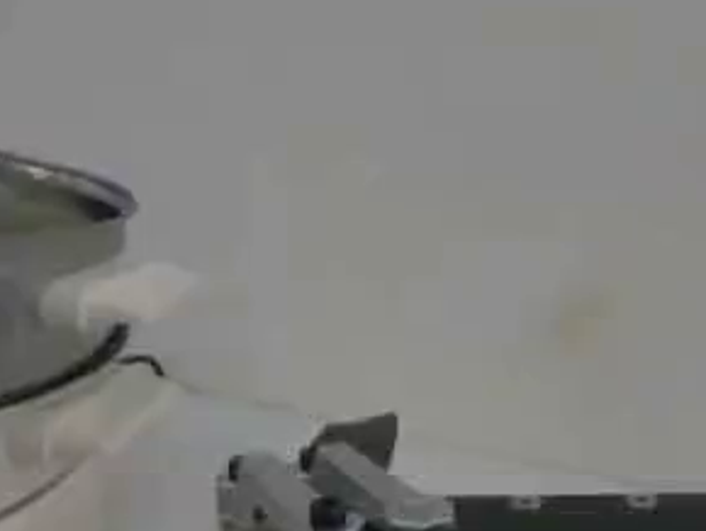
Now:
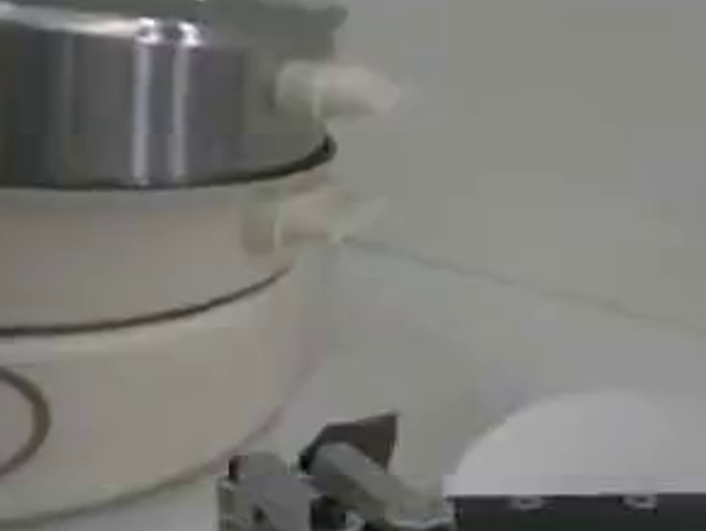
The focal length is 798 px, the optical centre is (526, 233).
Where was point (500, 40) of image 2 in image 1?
[324, 190]
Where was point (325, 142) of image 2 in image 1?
[113, 338]
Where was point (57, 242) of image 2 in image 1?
out of view
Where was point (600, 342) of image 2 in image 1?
[425, 485]
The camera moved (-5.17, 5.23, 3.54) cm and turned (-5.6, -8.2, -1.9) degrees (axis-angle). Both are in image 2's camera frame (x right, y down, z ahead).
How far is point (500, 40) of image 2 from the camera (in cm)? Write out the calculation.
In image 1: (324, 190)
Lens distortion: small
With the camera's turn undone = (324, 190) rotated by (5.6, 8.2, 1.9) degrees = (443, 108)
Shift in y = 108 - 40 = 68 px
Pixels from centre = 108 - 233 = -125 px
Depth = (focal length * move down - pixels from centre * move ahead) / shift = (798 * 5.23 - (-125) * 3.54) / 68 = (4173.54 - (-442.5)) / 68 = 4616.04 / 68 = 67.9 cm
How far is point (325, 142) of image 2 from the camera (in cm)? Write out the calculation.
In image 1: (113, 338)
Lens distortion: small
With the camera's turn undone = (113, 338) rotated by (5.6, 8.2, 1.9) degrees = (249, 244)
Shift in y = 244 - 142 = 102 px
Pixels from centre = 244 - 233 = 11 px
Depth = (focal length * move down - pixels from centre * move ahead) / shift = (798 * 5.23 - 11 * 3.54) / 102 = (4173.54 - 38.94) / 102 = 4134.6 / 102 = 40.5 cm
